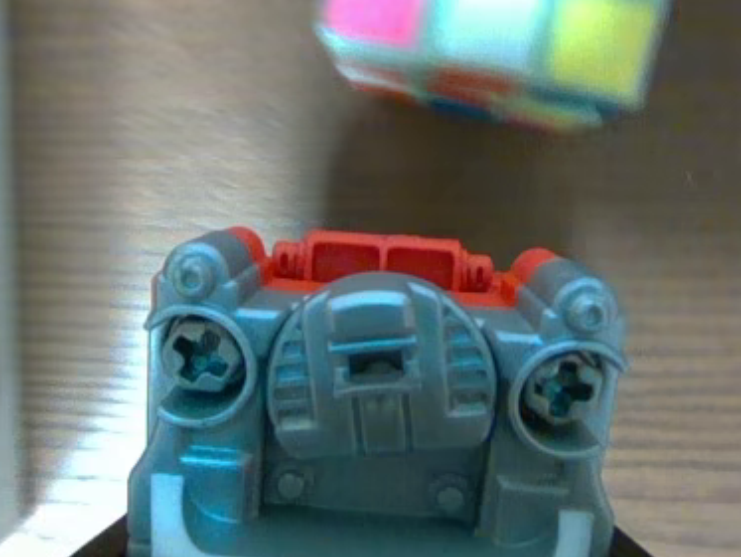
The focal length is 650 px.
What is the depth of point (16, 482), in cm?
19.1
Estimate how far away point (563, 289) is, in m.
0.072
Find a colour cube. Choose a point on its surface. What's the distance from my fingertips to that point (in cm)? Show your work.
Where the fingertips would meet: at (356, 556), depth ≈ 9.5 cm
Colour cube: at (503, 42), depth ≈ 10.7 cm
Ahead = object depth − fingertip depth = 10.7 − 9.5 = 1.2 cm
Right of the fingertips ≈ 2.4 cm
Down from the fingertips ≈ -8.1 cm
Straight-line distance = √(ahead² + right² + down²) = √(1.2² + 2.4² + (-8.1)²) = 8.5 cm
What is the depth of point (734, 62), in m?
0.157
